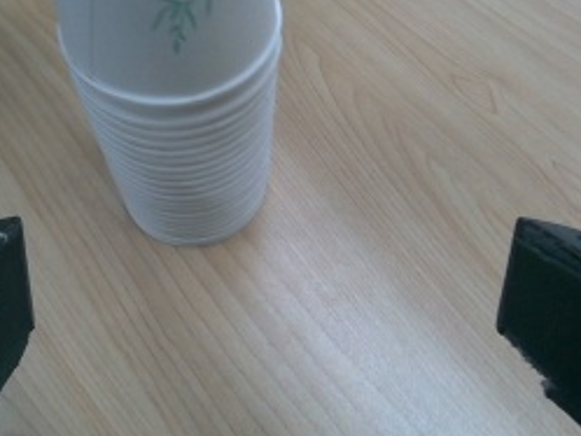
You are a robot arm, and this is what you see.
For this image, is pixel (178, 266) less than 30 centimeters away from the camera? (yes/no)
Yes
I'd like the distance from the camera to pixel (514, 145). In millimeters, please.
The camera is separated from pixel (514, 145) by 275 millimeters.
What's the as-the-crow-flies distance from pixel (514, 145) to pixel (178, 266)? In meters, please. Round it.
A straight line from pixel (514, 145) to pixel (178, 266) would be 0.18 meters long.
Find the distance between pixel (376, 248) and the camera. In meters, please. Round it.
From the viewpoint of this photo, pixel (376, 248) is 0.24 meters away.
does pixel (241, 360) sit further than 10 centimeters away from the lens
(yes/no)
Yes
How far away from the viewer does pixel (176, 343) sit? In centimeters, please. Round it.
Measured from the camera, pixel (176, 343) is 22 centimeters away.
